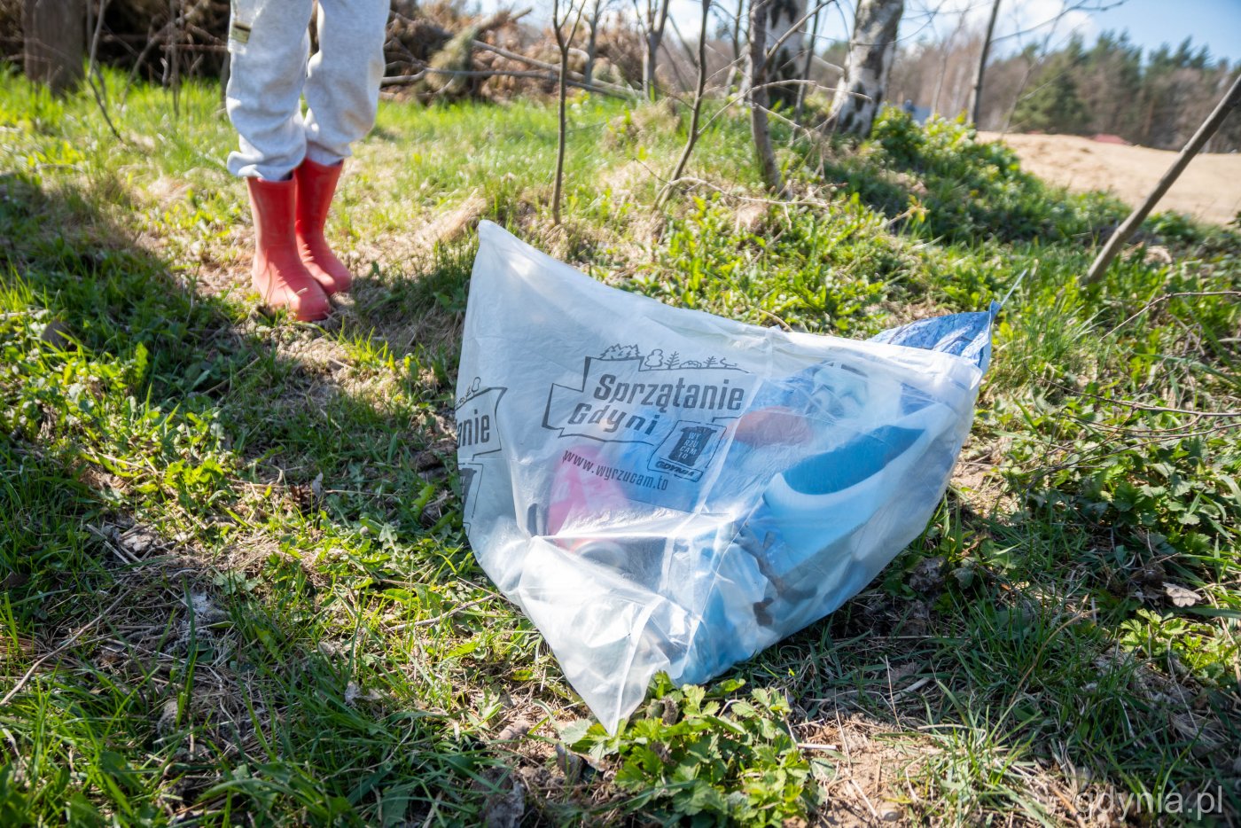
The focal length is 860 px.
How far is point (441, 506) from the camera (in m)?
1.142
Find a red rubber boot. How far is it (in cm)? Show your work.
Pixel: (282, 253)
Edge pixels: (261, 179), (301, 320)
Span in the image = sqrt((301 - 261)^2 + (320 - 179)^2) = 147 px
Physical span ≈ 25.0 cm
Depth = focal length * physical span / span in the image = 860 * 25.0 / 147 = 146.3 cm
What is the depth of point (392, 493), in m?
1.161
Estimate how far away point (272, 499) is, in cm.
113.0
